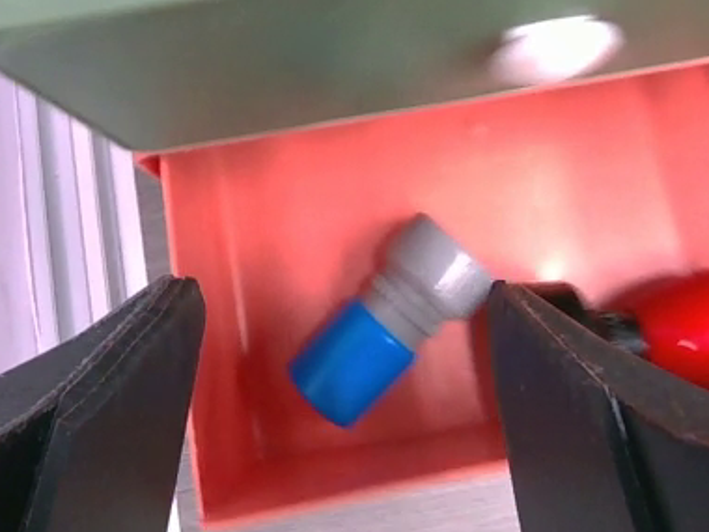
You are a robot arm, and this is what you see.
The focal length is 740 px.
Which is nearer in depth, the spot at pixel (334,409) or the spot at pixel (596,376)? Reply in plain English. Comparing how far the spot at pixel (334,409) and the spot at pixel (596,376) are from the camera, the nearer is the spot at pixel (596,376).
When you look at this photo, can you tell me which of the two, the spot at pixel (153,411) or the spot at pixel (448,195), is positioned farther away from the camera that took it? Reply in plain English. Between the spot at pixel (153,411) and the spot at pixel (448,195), the one lying at greater depth is the spot at pixel (448,195).
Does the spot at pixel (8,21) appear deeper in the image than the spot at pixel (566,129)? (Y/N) N
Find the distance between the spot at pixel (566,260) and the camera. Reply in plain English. The spot at pixel (566,260) has a depth from the camera of 23.6 centimeters.
